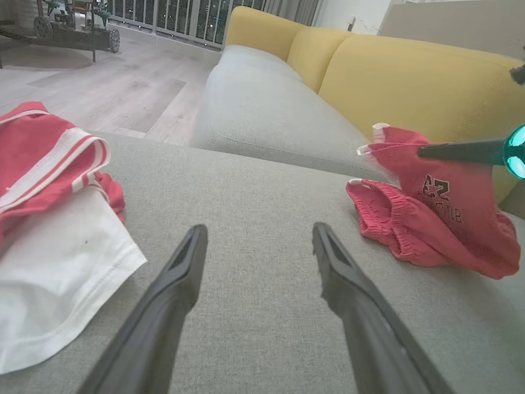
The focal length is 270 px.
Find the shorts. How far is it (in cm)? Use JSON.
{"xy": [433, 229], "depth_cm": 29.2}
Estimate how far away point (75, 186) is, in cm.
18.3
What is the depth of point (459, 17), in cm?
107.5
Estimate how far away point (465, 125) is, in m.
0.642
